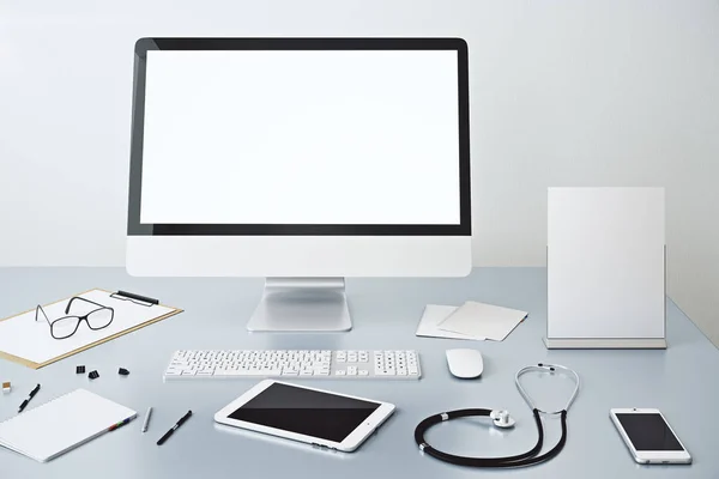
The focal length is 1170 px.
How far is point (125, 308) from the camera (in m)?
2.329
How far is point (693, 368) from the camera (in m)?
2.029
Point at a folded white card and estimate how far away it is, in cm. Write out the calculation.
Position in the image: (483, 321)
Edge pixels: (439, 325), (526, 316)
Size in the image = sqrt((526 - 439)**2 + (325 - 316)**2) = 87 px
Actual size ~ 16.9 cm
Depth = focal length * actual size / size in the image = 1170 * 16.9 / 87 = 227.3 cm
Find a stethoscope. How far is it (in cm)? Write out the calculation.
Position in the image: (503, 423)
Edge pixels: (423, 452), (578, 392)
Size in the image = sqrt((578 - 423)**2 + (452 - 392)**2) = 166 px
Actual size ~ 25.4 cm
Depth = focal length * actual size / size in the image = 1170 * 25.4 / 166 = 179.0 cm
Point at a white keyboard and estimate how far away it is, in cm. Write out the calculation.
Position in the image: (294, 364)
Edge pixels: (169, 367), (418, 364)
Size in the image = sqrt((418 - 169)**2 + (367 - 364)**2) = 249 px
Actual size ~ 42.7 cm
Depth = focal length * actual size / size in the image = 1170 * 42.7 / 249 = 200.6 cm
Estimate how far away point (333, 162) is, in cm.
221.2
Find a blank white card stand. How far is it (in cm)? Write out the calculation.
Position in the image: (605, 268)
Edge pixels: (605, 188), (605, 346)
Size in the image = 346 - 188 = 158 px
Actual size ~ 28.6 cm
Depth = focal length * actual size / size in the image = 1170 * 28.6 / 158 = 211.8 cm
